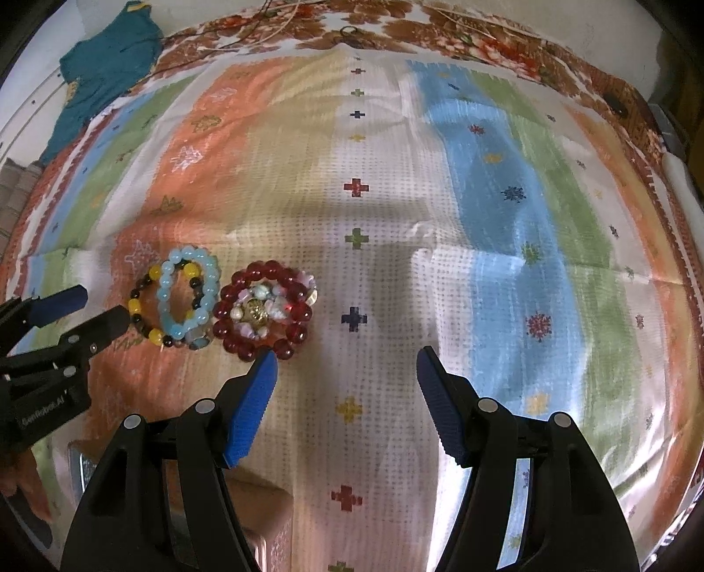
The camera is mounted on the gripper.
Depth of the spot at (204,203) from the viewer? Tell me briefly. Looks like 21.1cm.
i need the depth for the spot at (287,163)
Tell me briefly. Depth: 22.2cm.
Are the camera and the spot at (184,384) more than 8cm apart? Return a boolean. True
